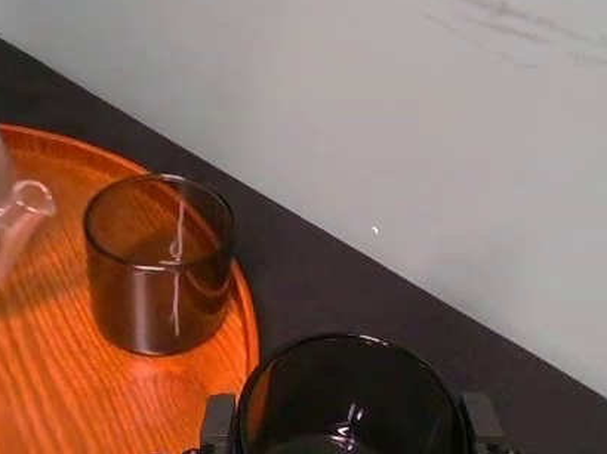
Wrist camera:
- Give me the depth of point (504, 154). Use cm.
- 30.0 centimetres
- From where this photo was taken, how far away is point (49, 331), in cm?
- 28.3 centimetres
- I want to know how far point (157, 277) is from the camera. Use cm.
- 25.0 centimetres
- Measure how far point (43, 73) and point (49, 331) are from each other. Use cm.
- 30.6 centimetres
